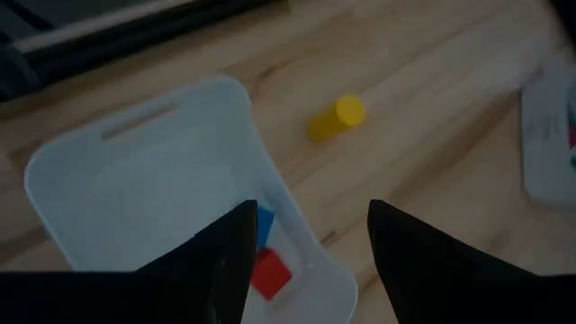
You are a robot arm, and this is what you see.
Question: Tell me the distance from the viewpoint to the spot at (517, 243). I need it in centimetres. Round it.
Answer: 39 centimetres

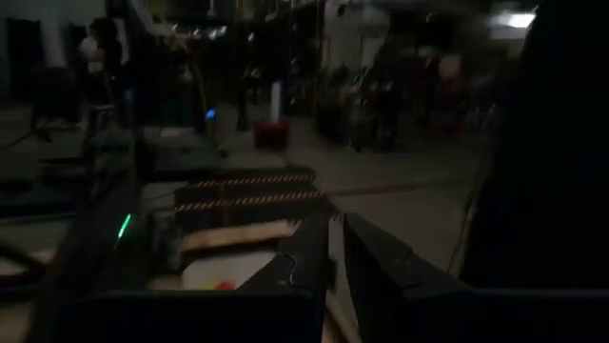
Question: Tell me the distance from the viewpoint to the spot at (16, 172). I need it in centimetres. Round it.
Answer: 101 centimetres

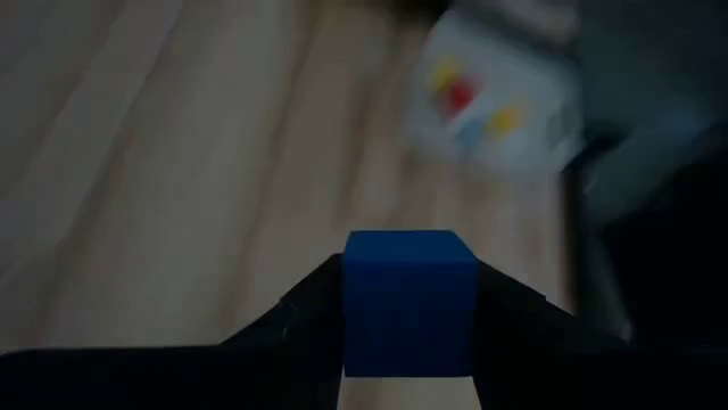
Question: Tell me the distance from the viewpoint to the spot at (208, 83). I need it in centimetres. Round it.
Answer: 35 centimetres

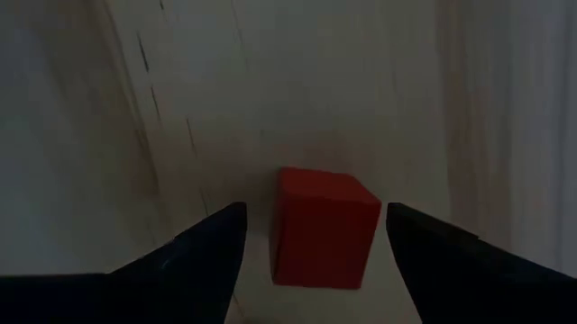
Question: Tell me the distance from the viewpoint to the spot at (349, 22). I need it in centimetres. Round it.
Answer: 10 centimetres

